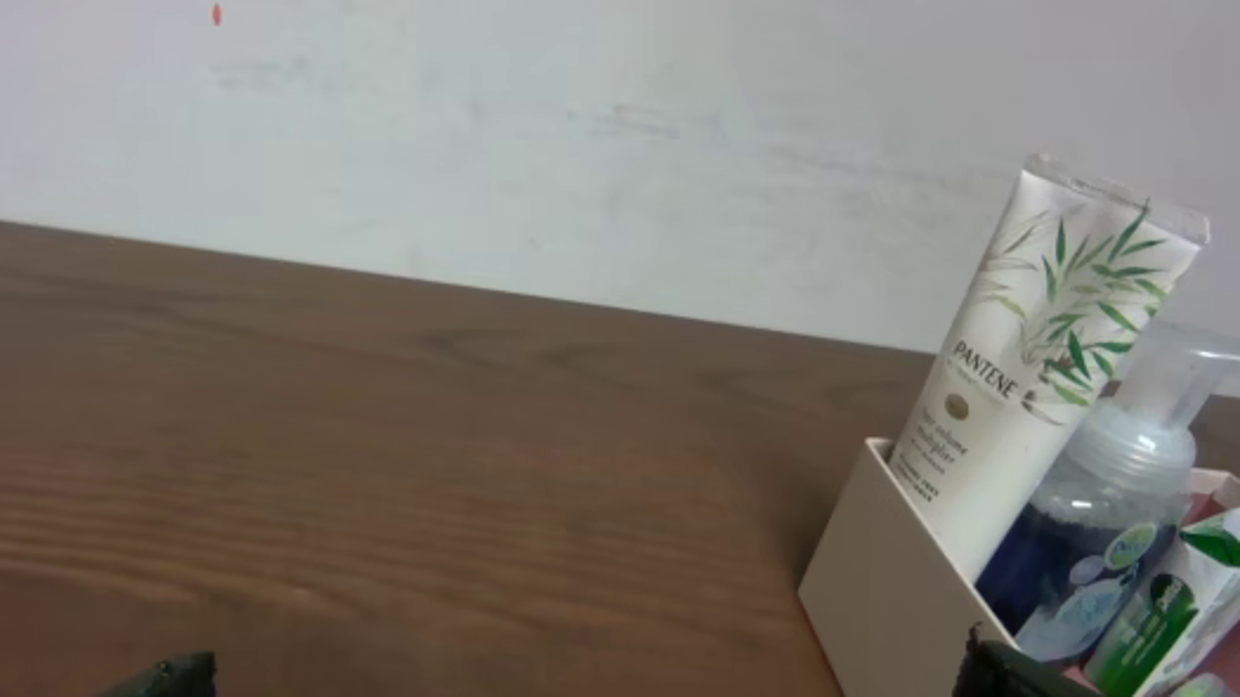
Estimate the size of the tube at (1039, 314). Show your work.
Real size ≈ 12.5 cm
Endpoints: (911, 502), (1125, 190)
Size in pixels = sqrt((1125 - 911)^2 + (502 - 190)^2) = 378 px
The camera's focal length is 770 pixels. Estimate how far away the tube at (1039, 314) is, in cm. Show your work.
Depth = focal length * real size / size in pixels = 770 * 12.5 / 378 = 25.5 cm
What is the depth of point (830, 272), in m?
0.62
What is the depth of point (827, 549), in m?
0.34
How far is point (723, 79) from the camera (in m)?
0.54
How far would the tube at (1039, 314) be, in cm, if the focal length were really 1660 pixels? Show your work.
Depth = focal length * real size / size in pixels = 1660 * 12.5 / 378 = 54.9 cm
